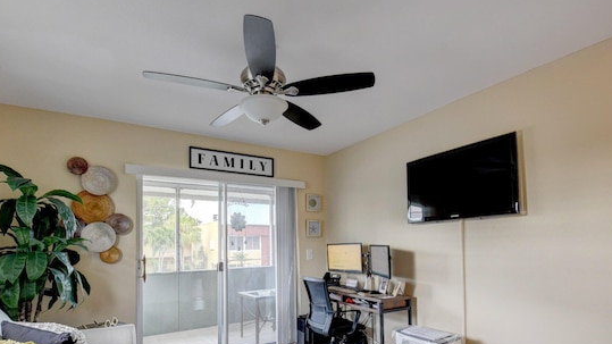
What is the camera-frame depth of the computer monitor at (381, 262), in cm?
345.2
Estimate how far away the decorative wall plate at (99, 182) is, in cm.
317.9
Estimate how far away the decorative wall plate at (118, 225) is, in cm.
327.7
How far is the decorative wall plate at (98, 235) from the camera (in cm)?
312.7
